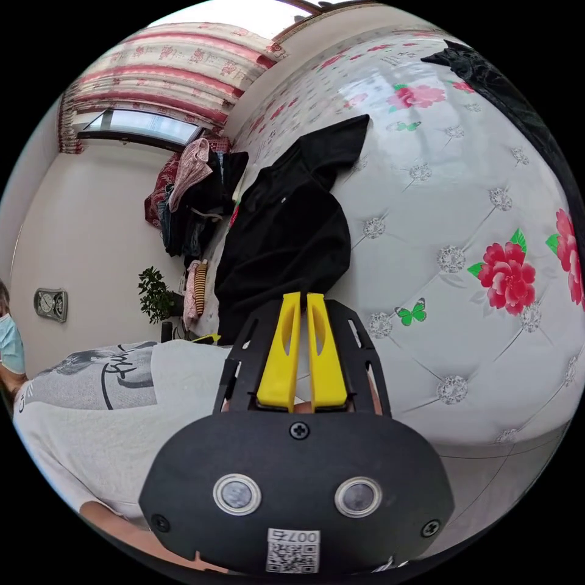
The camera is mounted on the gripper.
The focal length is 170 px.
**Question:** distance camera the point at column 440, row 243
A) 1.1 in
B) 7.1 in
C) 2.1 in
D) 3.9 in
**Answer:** B

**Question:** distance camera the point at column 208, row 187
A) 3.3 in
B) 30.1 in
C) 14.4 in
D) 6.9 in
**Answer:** B

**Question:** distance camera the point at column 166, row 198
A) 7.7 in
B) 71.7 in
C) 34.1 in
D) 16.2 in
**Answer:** C

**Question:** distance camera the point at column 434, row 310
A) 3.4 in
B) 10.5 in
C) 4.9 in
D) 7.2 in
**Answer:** D

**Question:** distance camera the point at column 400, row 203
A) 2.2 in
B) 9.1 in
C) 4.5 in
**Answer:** B

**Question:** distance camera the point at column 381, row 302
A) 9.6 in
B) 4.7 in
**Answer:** A

